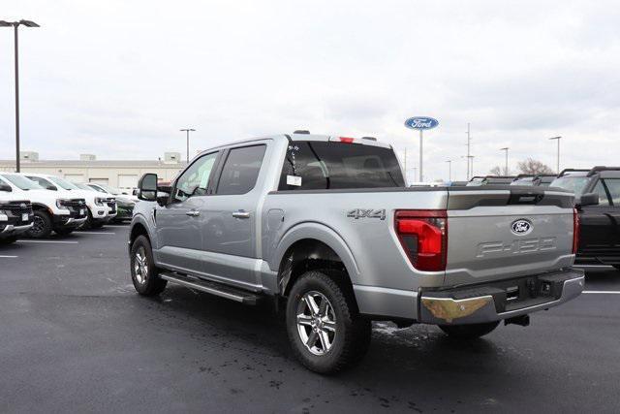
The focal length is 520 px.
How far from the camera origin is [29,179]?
46.9 feet

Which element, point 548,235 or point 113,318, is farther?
point 113,318

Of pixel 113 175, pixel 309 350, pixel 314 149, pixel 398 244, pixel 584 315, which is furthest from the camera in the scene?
pixel 113 175

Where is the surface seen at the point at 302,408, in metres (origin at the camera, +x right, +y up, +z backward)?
(-0.05, -1.31, -3.35)

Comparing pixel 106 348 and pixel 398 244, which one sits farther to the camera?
pixel 106 348

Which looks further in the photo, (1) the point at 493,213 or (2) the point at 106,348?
(2) the point at 106,348

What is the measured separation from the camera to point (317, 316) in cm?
401

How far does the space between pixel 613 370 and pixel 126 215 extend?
58.0 ft

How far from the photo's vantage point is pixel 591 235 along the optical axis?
798 centimetres

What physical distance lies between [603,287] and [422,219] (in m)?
5.58

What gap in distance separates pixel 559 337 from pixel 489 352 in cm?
94

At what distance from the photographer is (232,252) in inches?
194

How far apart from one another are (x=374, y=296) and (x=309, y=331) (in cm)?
88

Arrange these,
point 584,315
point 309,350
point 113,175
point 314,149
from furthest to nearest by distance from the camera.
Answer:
1. point 113,175
2. point 584,315
3. point 314,149
4. point 309,350

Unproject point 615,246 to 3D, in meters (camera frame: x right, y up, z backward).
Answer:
(4.72, -0.61, -7.98)

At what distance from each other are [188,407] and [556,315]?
4.33 meters

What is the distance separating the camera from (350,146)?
5188 mm

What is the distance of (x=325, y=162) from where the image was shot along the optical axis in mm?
4980

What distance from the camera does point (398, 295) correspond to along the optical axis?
339 cm

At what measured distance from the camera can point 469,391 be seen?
12.0ft

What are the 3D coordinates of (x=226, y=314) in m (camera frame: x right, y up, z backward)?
(-0.94, -1.21, -5.81)

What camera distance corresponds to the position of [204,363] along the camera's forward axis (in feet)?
13.7

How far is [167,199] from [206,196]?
3.10 ft
